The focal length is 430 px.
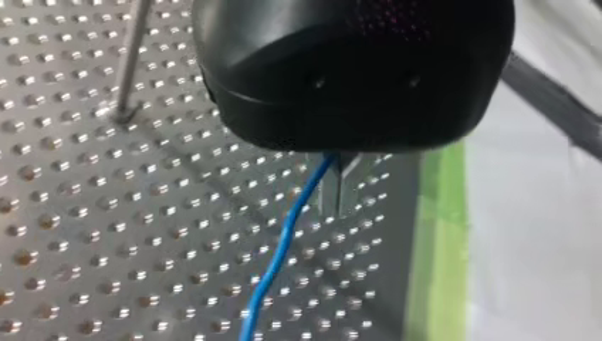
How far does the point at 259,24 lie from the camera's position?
0.075 m

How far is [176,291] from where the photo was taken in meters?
0.230

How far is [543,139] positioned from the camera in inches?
19.37

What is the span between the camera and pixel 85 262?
0.709 feet

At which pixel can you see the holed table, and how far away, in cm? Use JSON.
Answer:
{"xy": [107, 249], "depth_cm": 22.4}

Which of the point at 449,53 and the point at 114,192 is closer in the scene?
the point at 449,53

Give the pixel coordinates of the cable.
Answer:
(284, 240)

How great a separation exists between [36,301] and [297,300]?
5.32 inches

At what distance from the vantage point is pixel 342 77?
78 millimetres

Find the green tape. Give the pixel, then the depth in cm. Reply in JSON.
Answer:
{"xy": [438, 240], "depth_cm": 33.9}

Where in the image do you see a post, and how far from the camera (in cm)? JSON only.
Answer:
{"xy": [135, 49], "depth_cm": 21.8}

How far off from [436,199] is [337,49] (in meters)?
0.306

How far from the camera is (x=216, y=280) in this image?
0.243 meters

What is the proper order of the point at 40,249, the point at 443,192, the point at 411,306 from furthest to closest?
the point at 443,192, the point at 411,306, the point at 40,249

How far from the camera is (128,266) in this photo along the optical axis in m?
0.225

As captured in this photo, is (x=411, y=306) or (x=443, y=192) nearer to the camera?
(x=411, y=306)

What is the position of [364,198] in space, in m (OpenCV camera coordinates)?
(0.044, 0.011, 0.323)

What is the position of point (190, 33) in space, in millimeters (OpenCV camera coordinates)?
(-84, -110, 315)

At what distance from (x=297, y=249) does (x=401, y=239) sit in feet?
0.292

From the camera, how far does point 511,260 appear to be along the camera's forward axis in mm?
371

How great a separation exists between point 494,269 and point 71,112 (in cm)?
32.8
